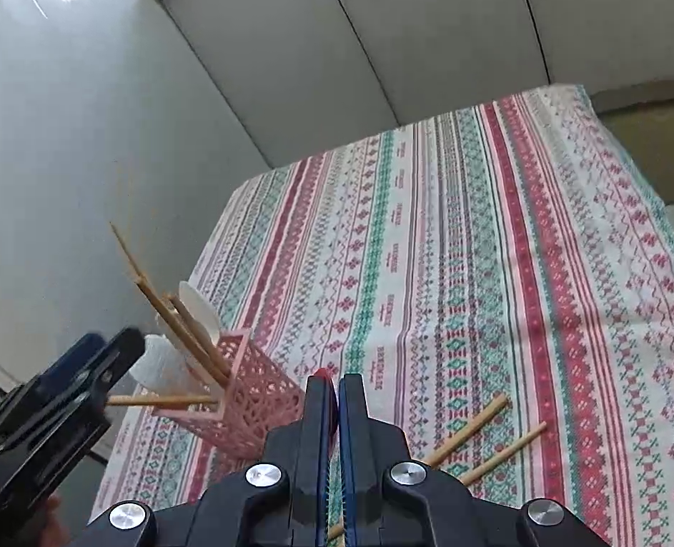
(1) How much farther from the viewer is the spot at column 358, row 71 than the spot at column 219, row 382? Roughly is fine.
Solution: ~704 millimeters.
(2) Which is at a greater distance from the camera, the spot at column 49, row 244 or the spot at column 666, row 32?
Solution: The spot at column 666, row 32.
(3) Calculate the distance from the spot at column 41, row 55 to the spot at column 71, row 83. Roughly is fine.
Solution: ~88 millimeters.
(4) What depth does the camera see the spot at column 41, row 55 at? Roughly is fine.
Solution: ~601 millimeters.
